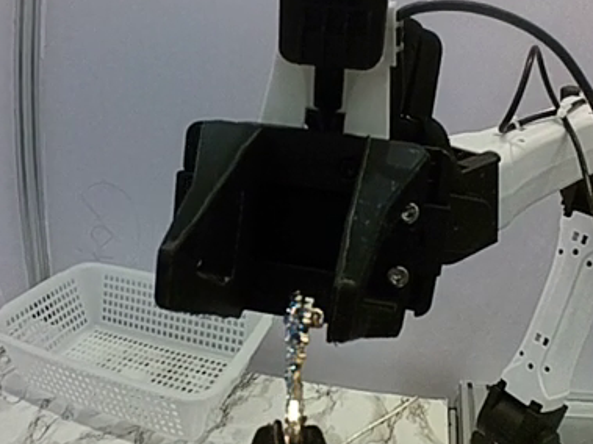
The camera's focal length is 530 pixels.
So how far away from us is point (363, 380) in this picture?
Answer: 76.6 cm
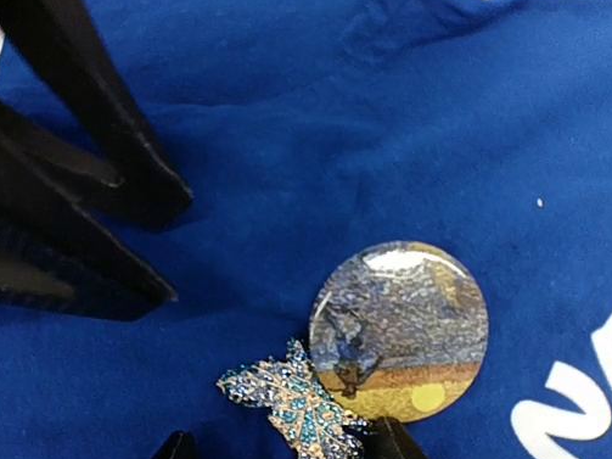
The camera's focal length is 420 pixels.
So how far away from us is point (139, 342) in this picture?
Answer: 10.0 cm
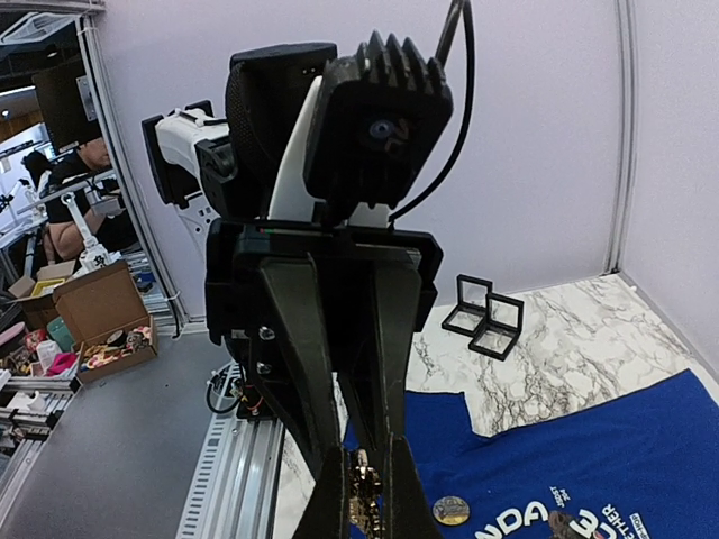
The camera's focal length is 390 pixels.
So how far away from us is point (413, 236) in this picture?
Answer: 17.2 cm
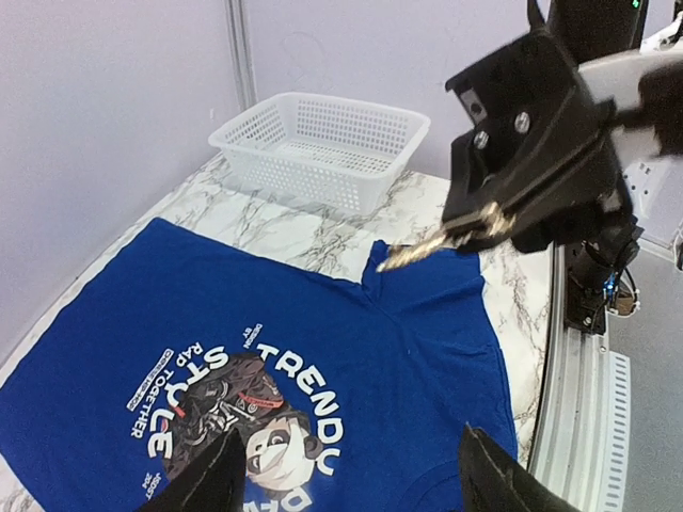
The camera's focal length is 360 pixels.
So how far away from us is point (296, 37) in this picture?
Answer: 64.2 cm
